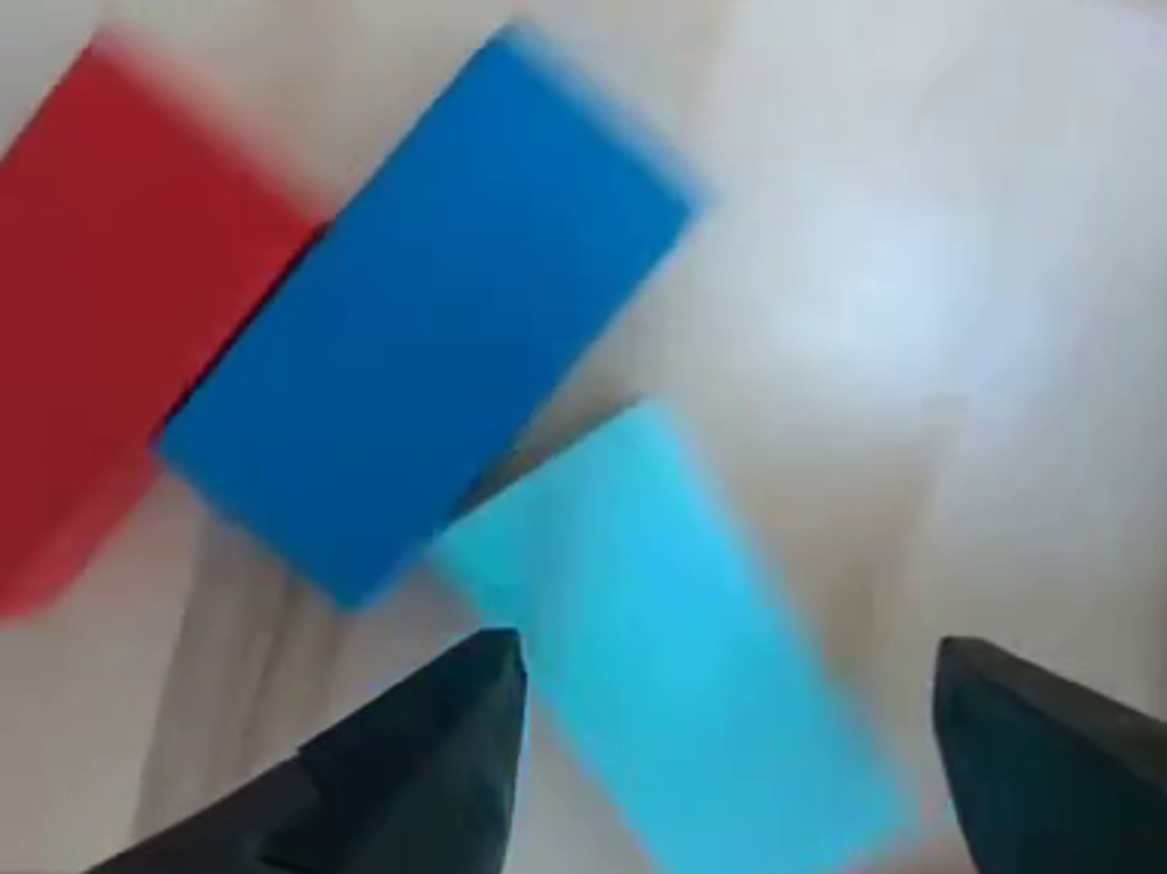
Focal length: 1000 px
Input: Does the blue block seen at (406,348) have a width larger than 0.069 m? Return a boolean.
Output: False
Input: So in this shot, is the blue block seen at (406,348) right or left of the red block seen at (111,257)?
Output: right
